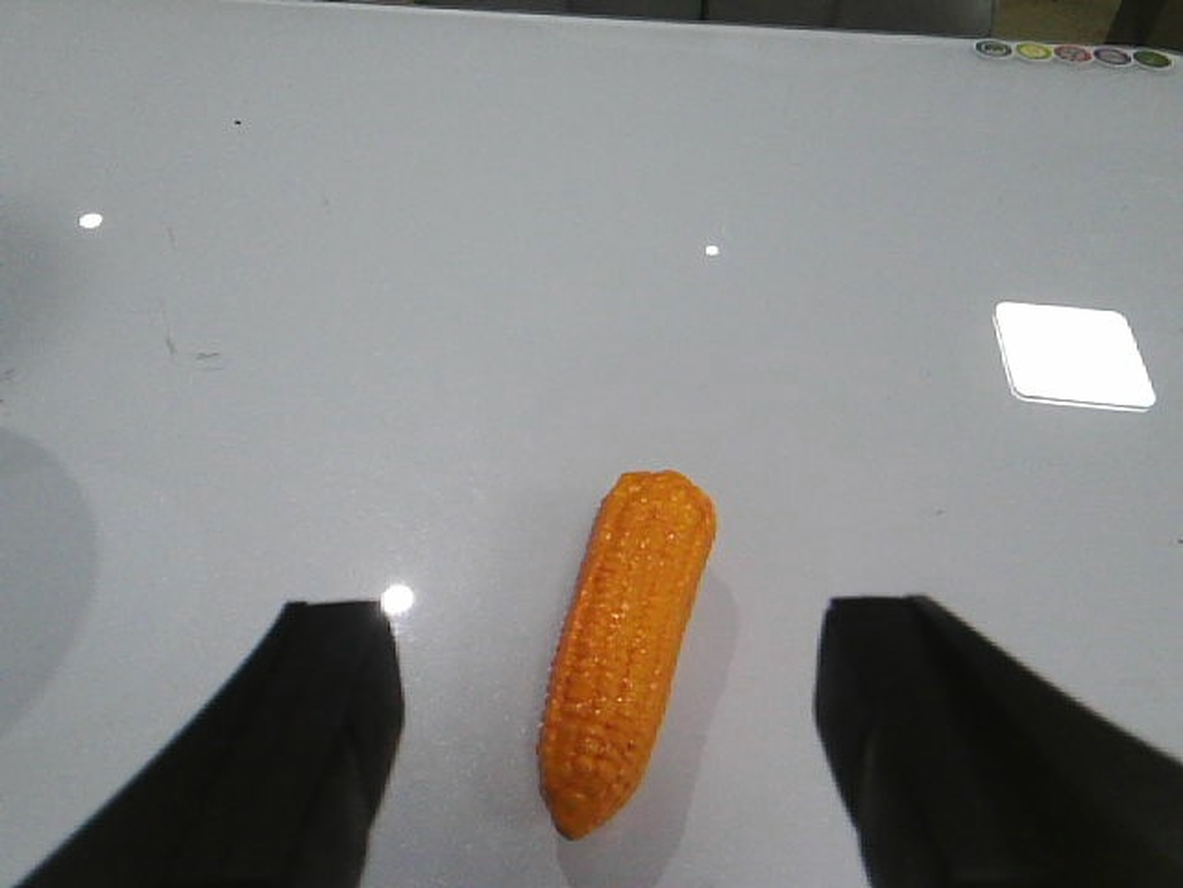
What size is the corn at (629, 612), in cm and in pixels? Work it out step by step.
Real size ≈ 13.2 cm
Edges: (567, 834), (669, 473)
Size in the image = √((669 - 567)² + (834 - 473)²) = 375 px
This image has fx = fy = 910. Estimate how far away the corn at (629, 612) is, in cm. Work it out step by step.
Depth = focal length · real size / size in the image = 910 · 13.2 / 375 = 32.0 cm
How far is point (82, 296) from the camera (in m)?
0.476
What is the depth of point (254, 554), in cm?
37.4
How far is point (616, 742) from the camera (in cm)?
28.8
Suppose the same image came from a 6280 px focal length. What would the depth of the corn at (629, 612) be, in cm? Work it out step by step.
Depth = focal length · real size / size in the image = 6280 · 13.2 / 375 = 221.1 cm
